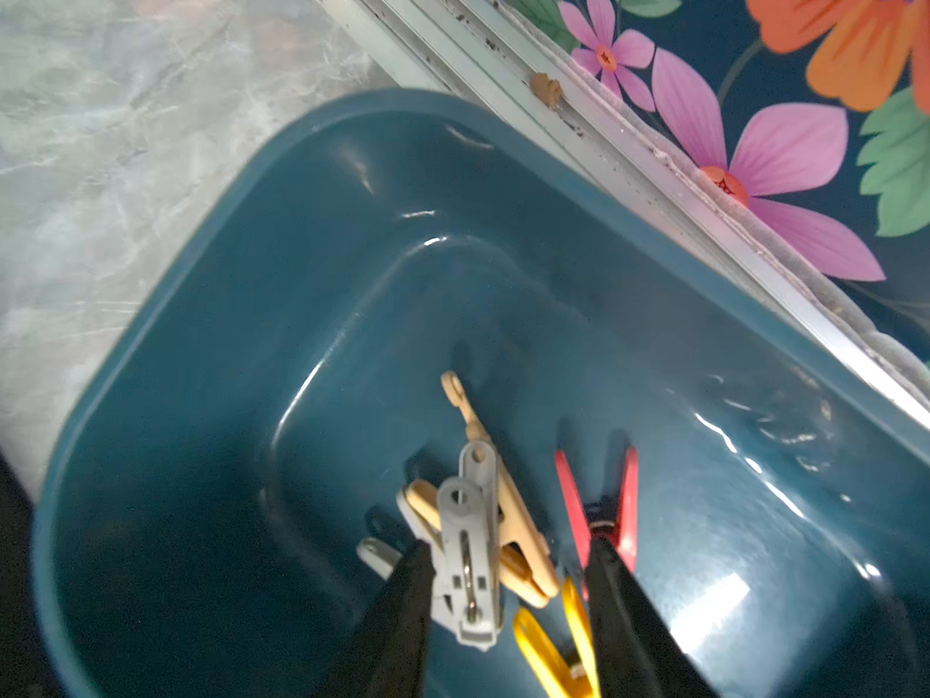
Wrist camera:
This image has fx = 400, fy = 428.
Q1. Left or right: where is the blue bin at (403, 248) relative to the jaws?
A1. left

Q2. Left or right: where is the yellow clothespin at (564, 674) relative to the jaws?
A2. right

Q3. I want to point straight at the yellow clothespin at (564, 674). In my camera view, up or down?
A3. down

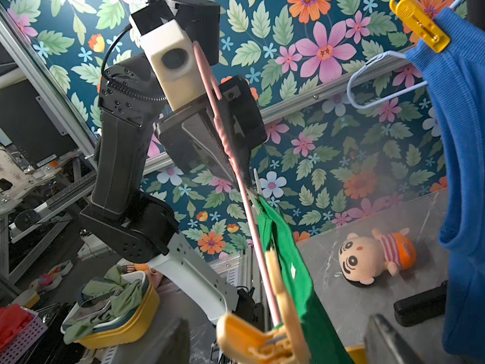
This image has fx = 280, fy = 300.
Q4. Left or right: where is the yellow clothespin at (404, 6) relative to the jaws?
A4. right

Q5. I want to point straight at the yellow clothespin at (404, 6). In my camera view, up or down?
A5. up

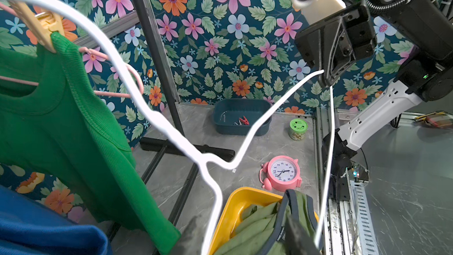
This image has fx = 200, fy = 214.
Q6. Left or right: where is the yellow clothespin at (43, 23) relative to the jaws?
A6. left

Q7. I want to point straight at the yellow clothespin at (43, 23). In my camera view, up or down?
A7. up

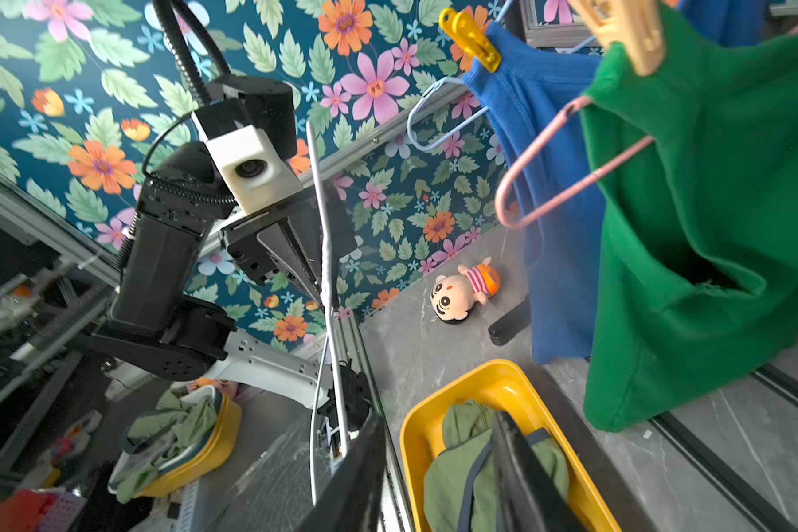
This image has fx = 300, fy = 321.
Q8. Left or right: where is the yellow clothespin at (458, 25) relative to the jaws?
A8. right

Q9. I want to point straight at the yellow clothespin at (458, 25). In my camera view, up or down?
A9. up

